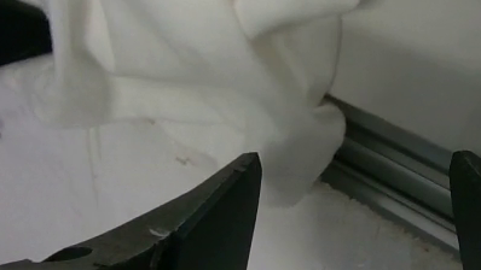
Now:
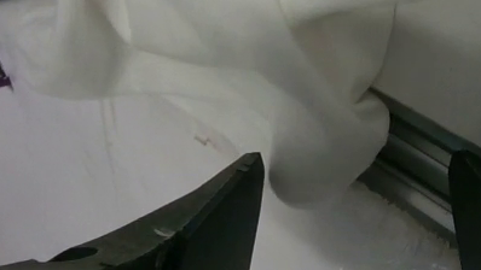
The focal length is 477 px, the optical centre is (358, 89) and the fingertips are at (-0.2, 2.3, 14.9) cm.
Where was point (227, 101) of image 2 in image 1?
[202, 117]
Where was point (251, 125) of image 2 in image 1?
[225, 138]
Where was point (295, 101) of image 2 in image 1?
[260, 110]
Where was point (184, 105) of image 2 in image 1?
[165, 126]
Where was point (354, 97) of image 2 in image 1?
[312, 103]
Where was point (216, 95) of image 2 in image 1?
[193, 112]
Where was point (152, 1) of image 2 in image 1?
[137, 29]
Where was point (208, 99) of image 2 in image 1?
[186, 117]
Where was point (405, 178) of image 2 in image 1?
[361, 177]
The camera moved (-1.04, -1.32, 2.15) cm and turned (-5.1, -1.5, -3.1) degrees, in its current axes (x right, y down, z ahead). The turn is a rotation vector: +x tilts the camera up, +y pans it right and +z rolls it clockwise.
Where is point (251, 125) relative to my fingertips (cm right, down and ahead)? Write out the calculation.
In image 1: (225, 138)
Lens distortion: small
With the camera's turn undone = (225, 138) rotated by (5.1, 1.5, 3.1) degrees = (238, 88)
Parallax in y = 88 − 125 = -37 px
Pixels from centre = 88 − 89 = -1 px
Depth = (focal length × move down − pixels from centre × move ahead) ÷ parallax = (477 × (-1.32) − (-1) × 2.15) ÷ (-37) = (-629.64 − (-2.15)) ÷ (-37) = -627.49 ÷ (-37) = 17.0 cm
Right of the camera = (x − centre x) × depth ÷ focal length = (251 − 358) × 17.0 ÷ 477 = -3.8 cm
Down from the camera = (y − centre y) × depth ÷ focal length = (125 − 89) × 17.0 ÷ 477 = 1.3 cm
From the fingertips = (right, down, depth) − fingertips = (-3.8, 1.3, 17.0) − (-0.2, 2.3, 14.9) = (-3.6, -1.0, 2.1) cm
Would the fingertips close on that exact spot? no
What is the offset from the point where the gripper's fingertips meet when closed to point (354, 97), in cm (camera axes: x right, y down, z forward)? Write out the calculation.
In image 1: (312, 103)
Lens distortion: small
With the camera's turn undone = (312, 103) rotated by (5.1, 1.5, 3.1) degrees = (325, 58)
Parallax in y = 58 − 97 = -39 px
Pixels from centre = 58 − 89 = -31 px
Depth = (focal length × move down − pixels from centre × move ahead) ÷ parallax = (477 × (-1.32) − (-31) × 2.15) ÷ (-39) = (-629.64 − (-66.65)) ÷ (-39) = -562.99 ÷ (-39) = 14.4 cm
Right of the camera = (x − centre x) × depth ÷ focal length = (354 − 358) × 14.4 ÷ 477 = -0.1 cm
Down from the camera = (y − centre y) × depth ÷ focal length = (97 − 89) × 14.4 ÷ 477 = 0.2 cm
From the fingertips = (right, down, depth) − fingertips = (-0.1, 0.2, 14.4) − (-0.2, 2.3, 14.9) = (0.1, -2.1, -0.5) cm
Would the fingertips close on that exact spot? maybe
